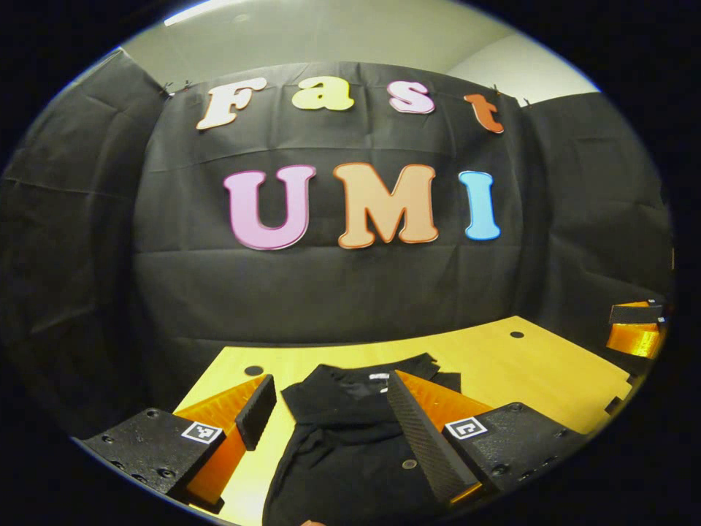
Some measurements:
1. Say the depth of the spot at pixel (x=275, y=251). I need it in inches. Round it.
Around 26 in.
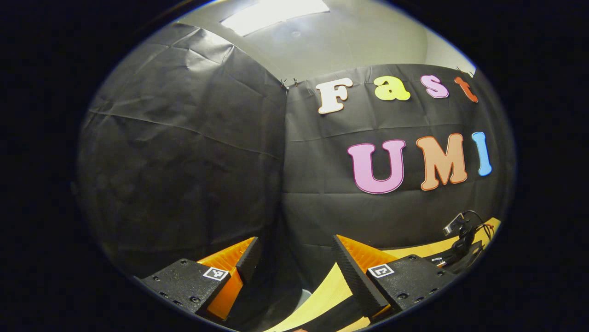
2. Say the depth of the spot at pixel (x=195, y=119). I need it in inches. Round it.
Around 14 in.
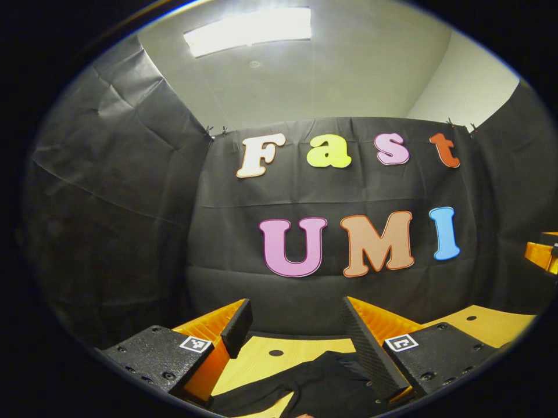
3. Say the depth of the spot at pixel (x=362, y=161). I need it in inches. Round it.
Around 32 in.
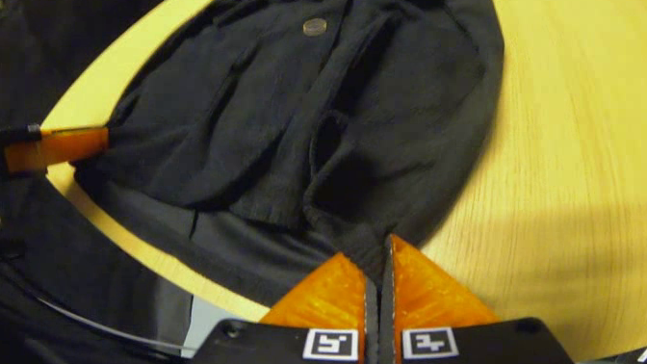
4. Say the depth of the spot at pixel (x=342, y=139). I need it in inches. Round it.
Around 7 in.
